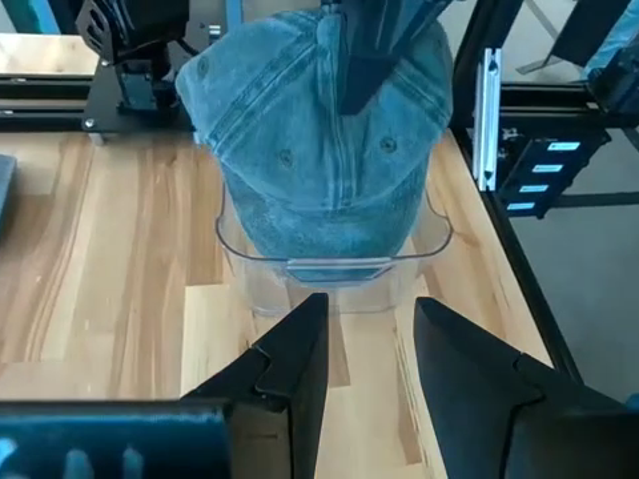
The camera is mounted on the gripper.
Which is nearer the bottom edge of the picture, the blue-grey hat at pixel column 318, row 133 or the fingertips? The fingertips.
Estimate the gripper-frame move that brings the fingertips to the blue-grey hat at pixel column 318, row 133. 23 millimeters left; 33 millimeters up; 126 millimeters forward.
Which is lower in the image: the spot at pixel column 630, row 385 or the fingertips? The spot at pixel column 630, row 385.
